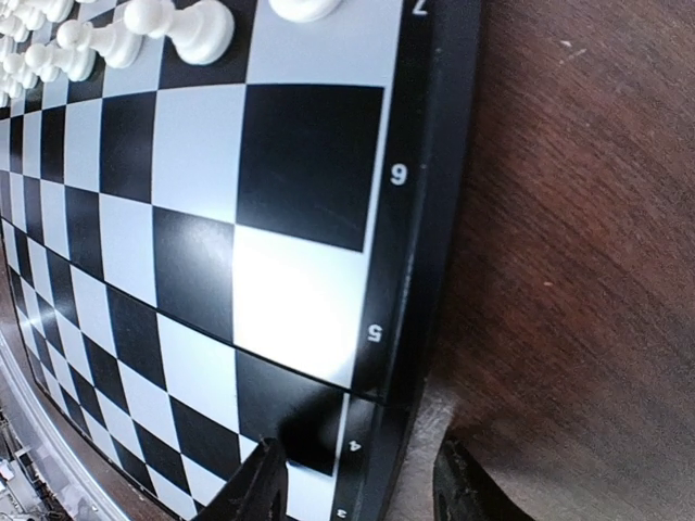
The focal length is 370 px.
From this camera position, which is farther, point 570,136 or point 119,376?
point 119,376

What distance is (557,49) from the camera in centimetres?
6.0

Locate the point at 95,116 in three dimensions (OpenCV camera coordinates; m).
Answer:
(-0.086, -0.047, 0.095)

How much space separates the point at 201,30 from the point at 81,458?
38.9 cm

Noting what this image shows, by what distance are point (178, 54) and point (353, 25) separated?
4.7cm

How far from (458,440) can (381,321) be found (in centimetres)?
4.3

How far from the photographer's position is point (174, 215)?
8.8cm

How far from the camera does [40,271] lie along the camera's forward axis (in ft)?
0.464

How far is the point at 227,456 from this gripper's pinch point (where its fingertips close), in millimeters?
48

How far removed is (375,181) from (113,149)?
85 mm

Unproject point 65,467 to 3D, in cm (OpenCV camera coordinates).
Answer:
(-34.9, 25.4, 30.1)

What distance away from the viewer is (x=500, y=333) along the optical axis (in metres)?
0.079

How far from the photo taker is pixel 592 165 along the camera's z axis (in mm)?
63

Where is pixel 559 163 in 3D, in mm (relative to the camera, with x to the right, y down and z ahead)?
(43, -19, 66)

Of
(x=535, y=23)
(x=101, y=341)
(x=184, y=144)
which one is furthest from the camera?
(x=101, y=341)

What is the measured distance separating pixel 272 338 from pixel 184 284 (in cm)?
3.0

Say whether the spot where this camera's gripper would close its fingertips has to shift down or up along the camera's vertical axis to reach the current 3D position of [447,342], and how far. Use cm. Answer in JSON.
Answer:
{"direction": "up", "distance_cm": 3.4}

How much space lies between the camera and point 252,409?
0.310 ft

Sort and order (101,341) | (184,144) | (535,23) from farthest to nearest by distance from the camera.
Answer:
(101,341), (184,144), (535,23)

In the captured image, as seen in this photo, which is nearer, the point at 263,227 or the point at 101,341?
the point at 263,227

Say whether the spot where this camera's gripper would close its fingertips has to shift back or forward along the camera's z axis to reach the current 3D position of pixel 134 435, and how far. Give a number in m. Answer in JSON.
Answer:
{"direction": "forward", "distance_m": 0.043}

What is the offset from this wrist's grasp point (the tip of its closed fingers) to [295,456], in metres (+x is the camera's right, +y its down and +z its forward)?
(-0.018, 0.002, 0.001)

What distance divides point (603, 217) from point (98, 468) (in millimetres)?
382

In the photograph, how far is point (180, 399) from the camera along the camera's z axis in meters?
0.108

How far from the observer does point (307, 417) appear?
0.286 ft

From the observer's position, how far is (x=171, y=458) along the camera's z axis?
12.6cm

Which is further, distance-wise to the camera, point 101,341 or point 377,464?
point 101,341
